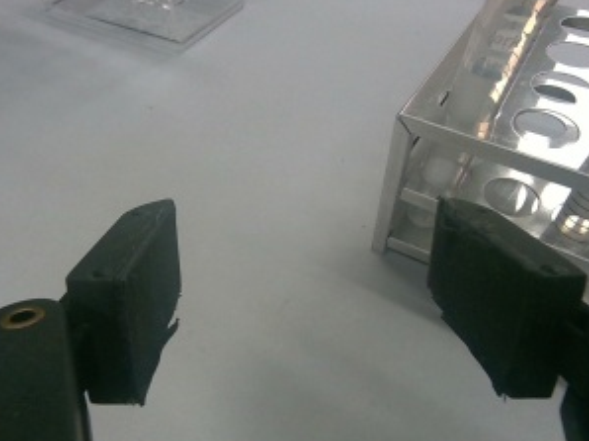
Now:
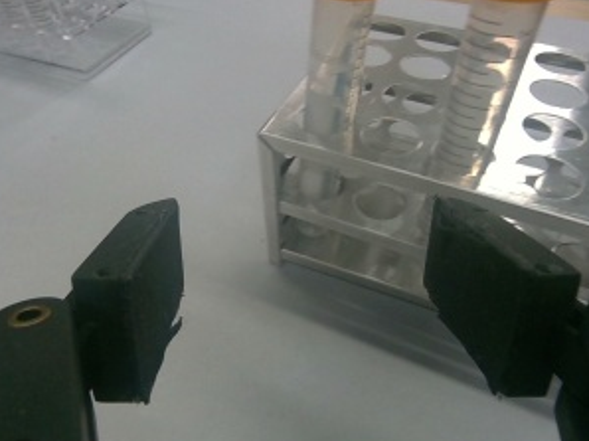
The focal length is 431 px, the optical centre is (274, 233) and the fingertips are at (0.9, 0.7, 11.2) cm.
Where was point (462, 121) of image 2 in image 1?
out of view
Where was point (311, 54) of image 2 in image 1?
[467, 34]
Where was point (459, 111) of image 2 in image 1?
out of view
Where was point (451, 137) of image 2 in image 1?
out of view
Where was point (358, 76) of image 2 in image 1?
[518, 61]
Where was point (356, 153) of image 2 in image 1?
[501, 140]
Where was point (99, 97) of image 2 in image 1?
[195, 69]
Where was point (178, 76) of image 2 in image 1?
[273, 51]
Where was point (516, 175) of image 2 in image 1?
out of view
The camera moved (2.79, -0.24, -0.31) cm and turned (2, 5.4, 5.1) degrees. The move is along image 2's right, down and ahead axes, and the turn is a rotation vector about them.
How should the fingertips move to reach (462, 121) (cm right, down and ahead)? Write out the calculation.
Match in image 1: out of view, so can't triangulate
Depth by eye ≈ 11.9 cm
Right of the camera = (x - centre x) * depth / focal length = (462 - 274) * 11.9 / 431 = 5.2 cm
Down from the camera = (y - centre y) * depth / focal length = (121 - 233) * 11.9 / 431 = -3.1 cm
Offset = (right, down, depth) - fingertips = (5.2, -3.1, 11.9) - (0.9, 0.7, 11.2) = (4.3, -3.8, 0.7) cm
Would the fingertips close on that exact spot? no
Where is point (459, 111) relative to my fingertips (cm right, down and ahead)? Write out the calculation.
Match in image 1: out of view, so can't triangulate
Depth by eye ≈ 11.8 cm
Right of the camera = (x - centre x) * depth / focal length = (459 - 274) * 11.8 / 431 = 5.1 cm
Down from the camera = (y - centre y) * depth / focal length = (111 - 233) * 11.8 / 431 = -3.3 cm
Offset = (right, down, depth) - fingertips = (5.1, -3.3, 11.8) - (0.9, 0.7, 11.2) = (4.2, -4.0, 0.6) cm
Would the fingertips close on that exact spot? no
